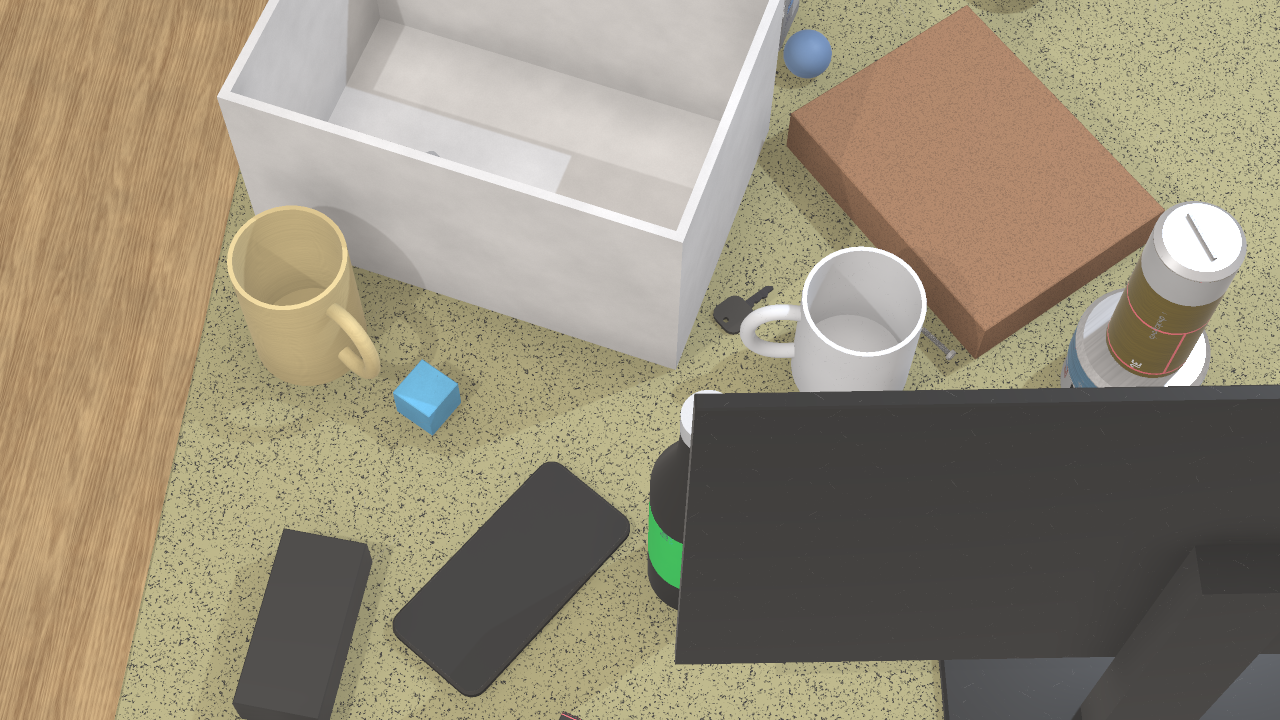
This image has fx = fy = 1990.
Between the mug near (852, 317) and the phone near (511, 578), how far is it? Measured in 3D, the distance from the phone near (511, 578) to the mug near (852, 317) is 0.29 m.
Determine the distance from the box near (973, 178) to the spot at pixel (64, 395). The actual distance between the box near (973, 178) and the spot at pixel (64, 395) is close to 1.13 m.
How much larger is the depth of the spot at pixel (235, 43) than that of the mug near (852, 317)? The depth of the spot at pixel (235, 43) exceeds that of the mug near (852, 317) by 0.96 m.
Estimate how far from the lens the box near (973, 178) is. The range from the camera to the box near (973, 178) is 1.34 m.
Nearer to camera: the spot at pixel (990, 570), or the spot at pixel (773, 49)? Looking at the spot at pixel (990, 570) and the spot at pixel (773, 49), the camera sits closer to the spot at pixel (990, 570).
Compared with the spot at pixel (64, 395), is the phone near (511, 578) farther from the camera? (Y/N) N
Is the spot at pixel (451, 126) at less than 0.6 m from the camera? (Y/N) N
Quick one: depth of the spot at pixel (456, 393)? The distance from the camera to the spot at pixel (456, 393) is 1.29 m.
